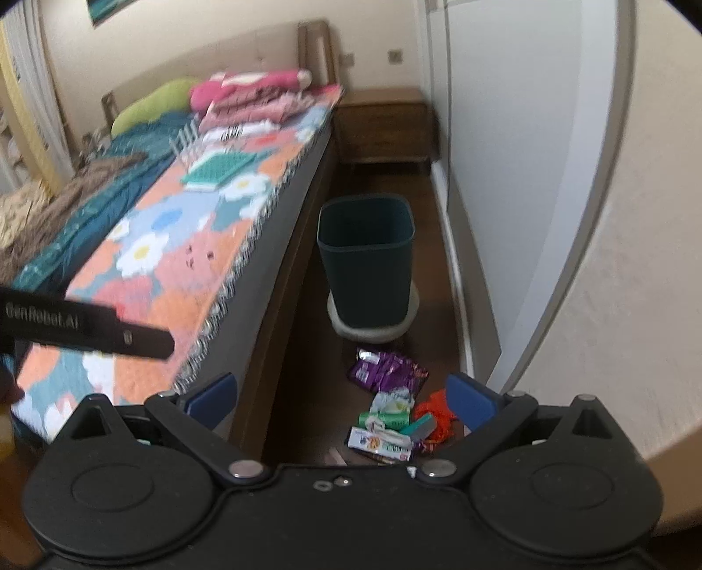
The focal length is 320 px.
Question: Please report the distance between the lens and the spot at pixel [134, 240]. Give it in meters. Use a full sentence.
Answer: The spot at pixel [134, 240] sits 0.766m from the camera.

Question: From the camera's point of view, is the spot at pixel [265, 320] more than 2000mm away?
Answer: no

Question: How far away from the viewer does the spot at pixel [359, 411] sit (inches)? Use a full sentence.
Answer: The distance from the camera to the spot at pixel [359, 411] is 34.2in.

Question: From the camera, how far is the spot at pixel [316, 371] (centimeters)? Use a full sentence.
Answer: From the lens, the spot at pixel [316, 371] is about 97.0cm away.

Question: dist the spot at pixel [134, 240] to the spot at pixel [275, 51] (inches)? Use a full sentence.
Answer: Going straight from the spot at pixel [134, 240] to the spot at pixel [275, 51] covers 52.5in.

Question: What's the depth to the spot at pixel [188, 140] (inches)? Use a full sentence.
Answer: The spot at pixel [188, 140] is at a depth of 48.0in.

